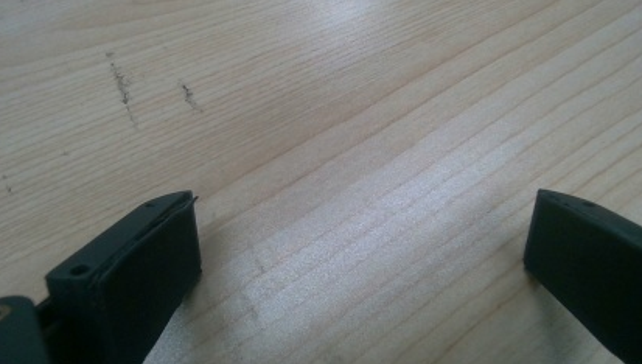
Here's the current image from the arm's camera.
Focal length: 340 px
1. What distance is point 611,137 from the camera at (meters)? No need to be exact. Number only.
0.11
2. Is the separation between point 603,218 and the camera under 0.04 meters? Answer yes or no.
no
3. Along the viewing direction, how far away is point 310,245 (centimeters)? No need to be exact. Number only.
10
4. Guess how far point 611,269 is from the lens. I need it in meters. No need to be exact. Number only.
0.06
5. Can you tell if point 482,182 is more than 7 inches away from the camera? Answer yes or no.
no
